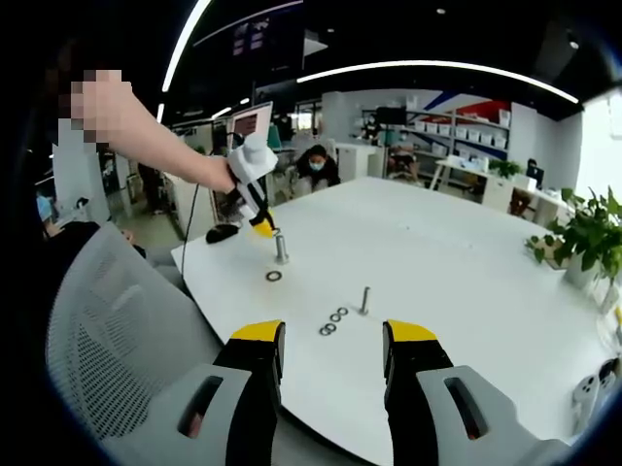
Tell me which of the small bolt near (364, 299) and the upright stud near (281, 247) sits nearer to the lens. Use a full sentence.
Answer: For the small bolt near (364, 299) versus the upright stud near (281, 247), closer to the camera is the small bolt.
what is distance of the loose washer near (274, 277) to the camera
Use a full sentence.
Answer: From where the picture was taken, the loose washer near (274, 277) is about 42.8 cm away.
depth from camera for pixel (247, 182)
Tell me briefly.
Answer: The image puts pixel (247, 182) at a depth of 31.6 cm.
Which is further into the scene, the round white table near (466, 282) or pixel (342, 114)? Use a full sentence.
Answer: Of the round white table near (466, 282) and pixel (342, 114), the more distant from the viewpoint is pixel (342, 114).
